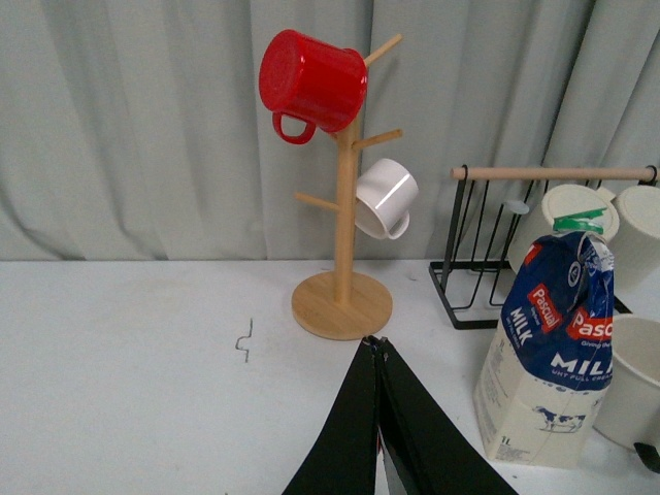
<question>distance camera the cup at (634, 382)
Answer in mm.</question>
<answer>Roughly 328 mm.</answer>
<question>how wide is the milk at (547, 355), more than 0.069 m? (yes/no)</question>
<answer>Yes.</answer>
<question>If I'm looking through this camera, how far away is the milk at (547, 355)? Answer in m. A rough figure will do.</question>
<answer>Roughly 0.27 m.</answer>
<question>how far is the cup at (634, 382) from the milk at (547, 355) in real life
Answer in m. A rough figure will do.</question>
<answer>Roughly 0.12 m.</answer>
